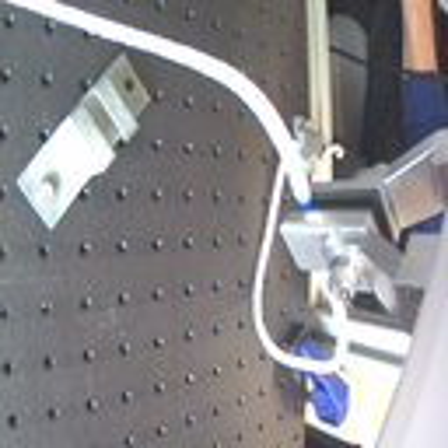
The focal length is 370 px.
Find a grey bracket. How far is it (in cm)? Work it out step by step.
Position in the image: (82, 148)
Opposite edges: (31, 209), (139, 80)
Span in pixels = √((139 − 31)² + (209 − 80)²) = 168 px
True span ≈ 9.1 cm
Depth = focal length × true span / span in pixels = 370 × 9.1 / 168 = 20.0 cm
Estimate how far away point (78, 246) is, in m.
0.213
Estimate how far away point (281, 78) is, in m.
0.317
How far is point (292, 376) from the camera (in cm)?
33.9
